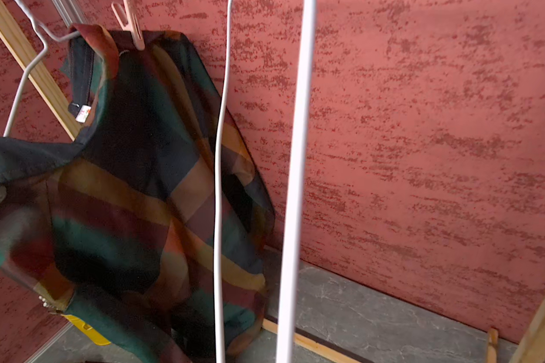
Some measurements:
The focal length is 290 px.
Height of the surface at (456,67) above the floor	394 mm
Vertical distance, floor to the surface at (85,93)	438 mm
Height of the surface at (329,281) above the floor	0 mm
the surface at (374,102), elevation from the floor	356 mm
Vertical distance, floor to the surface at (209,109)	344 mm
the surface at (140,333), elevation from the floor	220 mm
